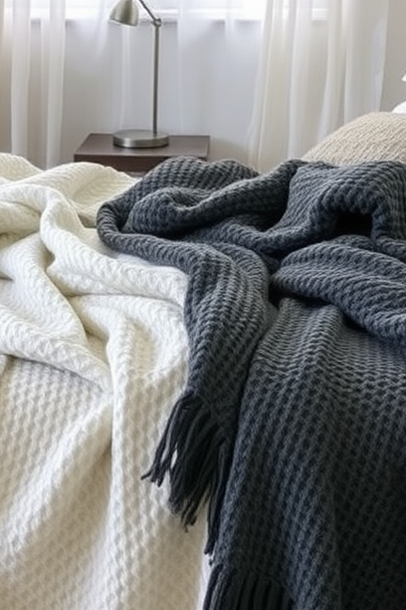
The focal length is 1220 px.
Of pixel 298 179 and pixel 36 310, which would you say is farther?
pixel 298 179

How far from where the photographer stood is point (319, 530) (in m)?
1.54

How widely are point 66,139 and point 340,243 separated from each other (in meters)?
2.49

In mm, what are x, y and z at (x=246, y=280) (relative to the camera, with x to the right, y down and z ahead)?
(65, -37, 1855)

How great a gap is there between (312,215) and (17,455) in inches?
26.5

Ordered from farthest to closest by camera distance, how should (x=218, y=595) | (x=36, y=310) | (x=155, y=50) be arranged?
(x=155, y=50) → (x=36, y=310) → (x=218, y=595)

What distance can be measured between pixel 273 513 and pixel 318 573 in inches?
3.9

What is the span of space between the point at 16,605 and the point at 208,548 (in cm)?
28

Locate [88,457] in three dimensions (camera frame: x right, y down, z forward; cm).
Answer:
(-15, 20, 162)

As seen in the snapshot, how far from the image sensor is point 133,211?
7.19 feet

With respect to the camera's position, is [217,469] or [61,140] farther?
[61,140]

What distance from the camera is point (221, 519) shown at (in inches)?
62.2

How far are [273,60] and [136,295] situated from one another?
2.28 meters

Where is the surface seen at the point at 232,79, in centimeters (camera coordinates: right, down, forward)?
(10, -78, 422)

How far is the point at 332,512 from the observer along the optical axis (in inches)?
61.3

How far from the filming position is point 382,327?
173 cm

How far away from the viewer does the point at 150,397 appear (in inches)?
65.0

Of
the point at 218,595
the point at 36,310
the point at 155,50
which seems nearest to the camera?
the point at 218,595

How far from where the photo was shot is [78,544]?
166 centimetres

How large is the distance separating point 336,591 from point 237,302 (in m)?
0.43

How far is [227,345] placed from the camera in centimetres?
163

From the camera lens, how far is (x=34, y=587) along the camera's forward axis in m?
1.66

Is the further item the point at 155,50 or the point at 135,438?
the point at 155,50
